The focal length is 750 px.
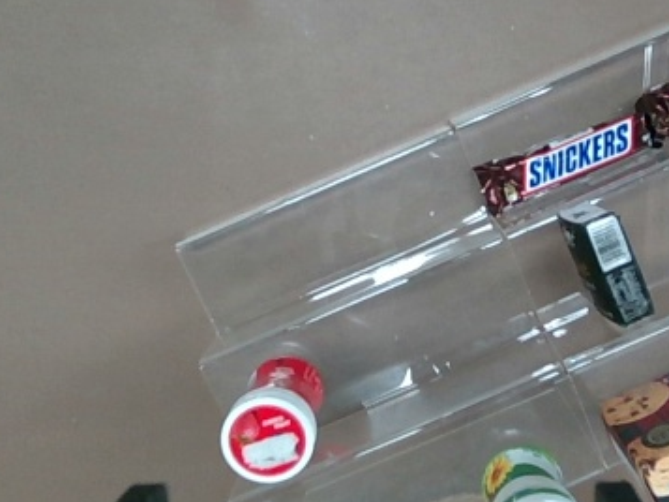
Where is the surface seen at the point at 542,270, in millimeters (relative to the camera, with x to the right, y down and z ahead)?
(166, 16, 580)

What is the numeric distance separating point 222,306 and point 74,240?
120 mm

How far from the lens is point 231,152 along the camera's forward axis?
57.9cm

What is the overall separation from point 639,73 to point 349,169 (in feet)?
0.776

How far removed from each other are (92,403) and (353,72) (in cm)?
32.9

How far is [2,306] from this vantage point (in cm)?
61.1

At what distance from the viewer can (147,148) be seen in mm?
583

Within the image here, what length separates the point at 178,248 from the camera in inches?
23.21

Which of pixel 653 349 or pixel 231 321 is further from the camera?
pixel 231 321

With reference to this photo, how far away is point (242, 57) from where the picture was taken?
56.9cm

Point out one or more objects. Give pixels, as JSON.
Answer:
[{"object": "acrylic shelf", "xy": [386, 259]}]

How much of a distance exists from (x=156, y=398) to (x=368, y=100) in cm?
28.7

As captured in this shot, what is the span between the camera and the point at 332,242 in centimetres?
58.2

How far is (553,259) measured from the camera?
0.577 metres

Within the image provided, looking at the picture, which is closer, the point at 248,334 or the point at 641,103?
the point at 641,103

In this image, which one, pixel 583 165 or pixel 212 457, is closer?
pixel 583 165

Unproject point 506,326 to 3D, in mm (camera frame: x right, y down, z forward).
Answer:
(137, 61, 584)

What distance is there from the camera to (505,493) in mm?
356
